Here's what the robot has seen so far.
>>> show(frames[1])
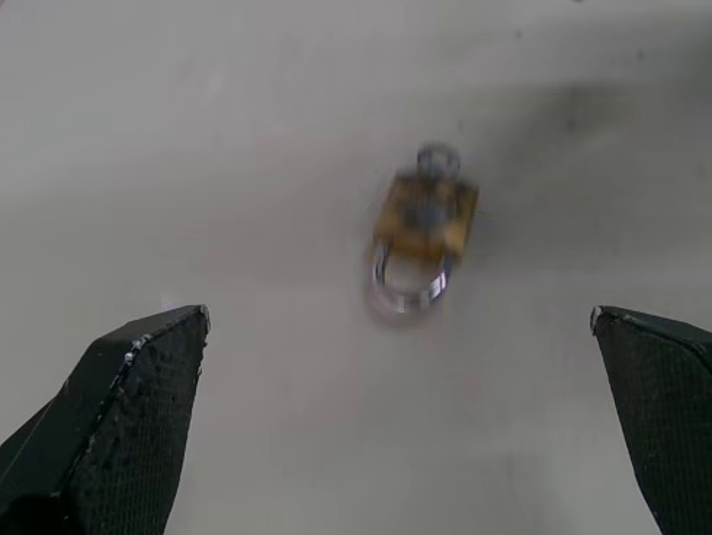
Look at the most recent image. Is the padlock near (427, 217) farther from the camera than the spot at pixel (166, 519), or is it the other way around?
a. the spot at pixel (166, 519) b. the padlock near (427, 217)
b
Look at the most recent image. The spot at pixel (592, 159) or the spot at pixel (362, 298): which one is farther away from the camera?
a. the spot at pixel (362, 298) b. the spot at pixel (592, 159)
b
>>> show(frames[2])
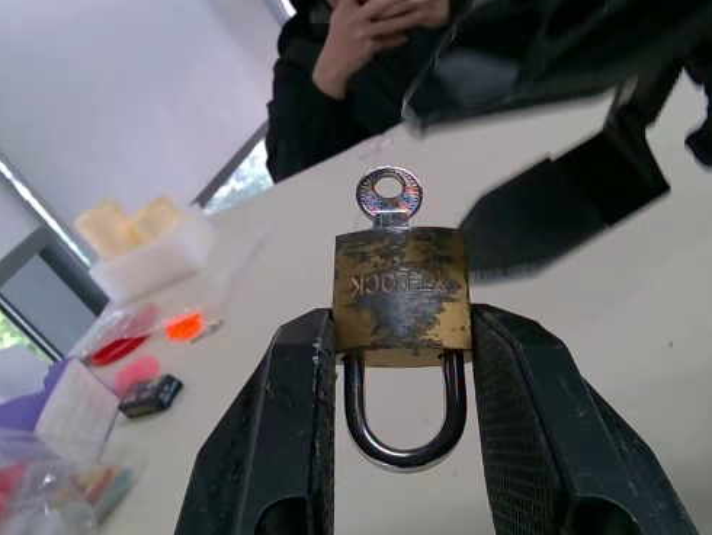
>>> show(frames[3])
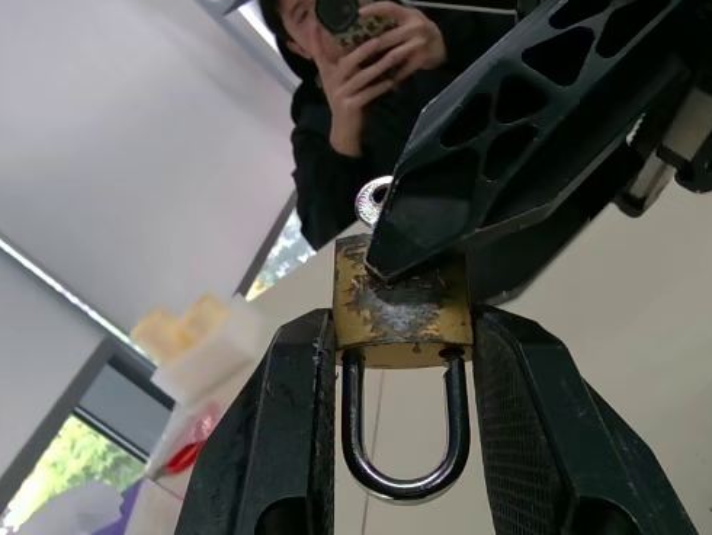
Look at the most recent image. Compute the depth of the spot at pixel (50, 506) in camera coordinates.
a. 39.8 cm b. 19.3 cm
a
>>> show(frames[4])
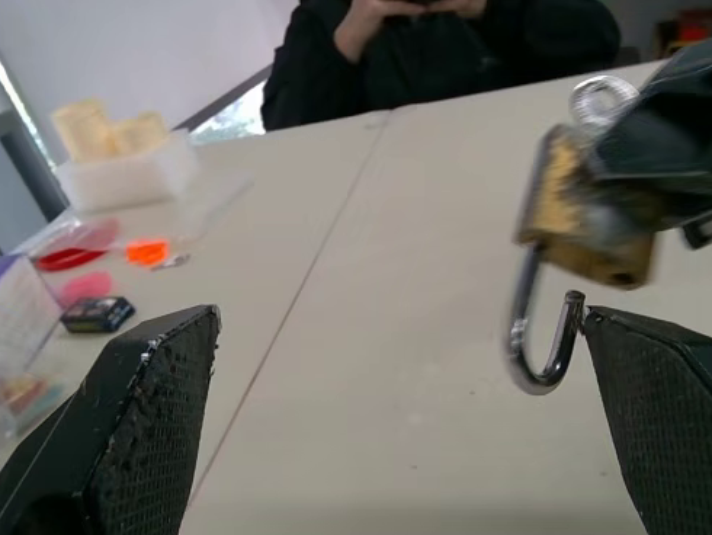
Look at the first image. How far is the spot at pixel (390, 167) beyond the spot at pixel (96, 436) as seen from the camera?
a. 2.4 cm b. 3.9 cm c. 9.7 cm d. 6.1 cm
c
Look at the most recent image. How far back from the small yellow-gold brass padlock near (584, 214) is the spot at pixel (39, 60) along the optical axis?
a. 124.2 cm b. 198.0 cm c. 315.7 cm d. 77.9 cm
d
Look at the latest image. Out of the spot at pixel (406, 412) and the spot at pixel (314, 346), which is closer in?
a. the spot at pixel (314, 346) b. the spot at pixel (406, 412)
b
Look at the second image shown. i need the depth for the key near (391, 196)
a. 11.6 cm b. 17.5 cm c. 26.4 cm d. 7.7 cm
a
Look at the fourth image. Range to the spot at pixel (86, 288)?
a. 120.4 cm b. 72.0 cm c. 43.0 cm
c
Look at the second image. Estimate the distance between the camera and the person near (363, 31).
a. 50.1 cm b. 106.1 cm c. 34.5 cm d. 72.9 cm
d
